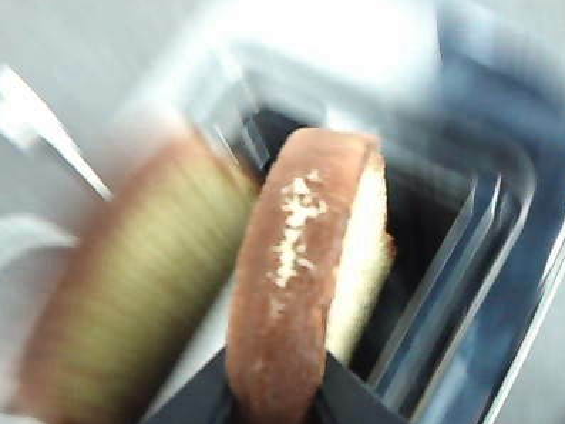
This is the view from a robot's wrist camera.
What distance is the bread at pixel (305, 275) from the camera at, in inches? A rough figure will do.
4 in, roughly.
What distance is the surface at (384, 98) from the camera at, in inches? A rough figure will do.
9 in, roughly.
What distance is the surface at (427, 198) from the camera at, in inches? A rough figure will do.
9 in, roughly.
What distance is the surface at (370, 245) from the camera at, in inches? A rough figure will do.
7 in, roughly.
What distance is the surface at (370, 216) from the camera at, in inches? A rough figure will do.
6 in, roughly.
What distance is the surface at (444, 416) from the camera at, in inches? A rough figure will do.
7 in, roughly.
